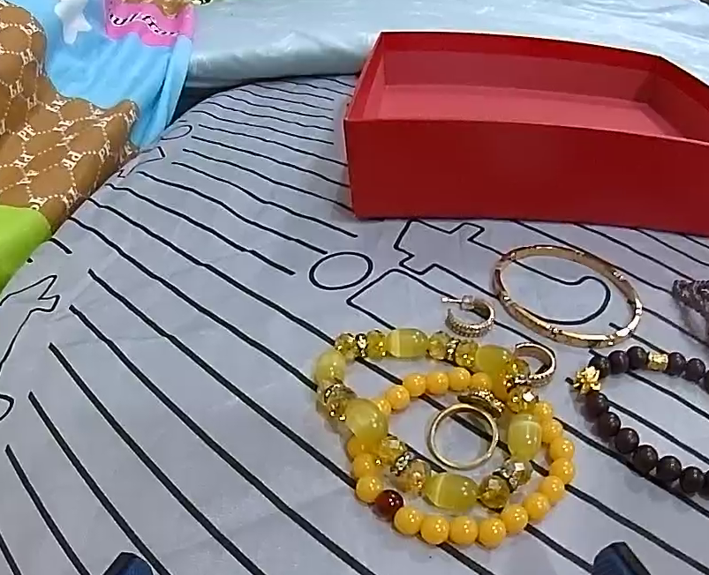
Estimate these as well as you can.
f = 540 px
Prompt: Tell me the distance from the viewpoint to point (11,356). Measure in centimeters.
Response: 20.2 centimeters.

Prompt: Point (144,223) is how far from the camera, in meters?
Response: 0.280 meters.

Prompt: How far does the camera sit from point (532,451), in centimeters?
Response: 14.4 centimeters.

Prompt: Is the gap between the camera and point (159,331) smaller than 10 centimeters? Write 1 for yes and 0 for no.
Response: 0

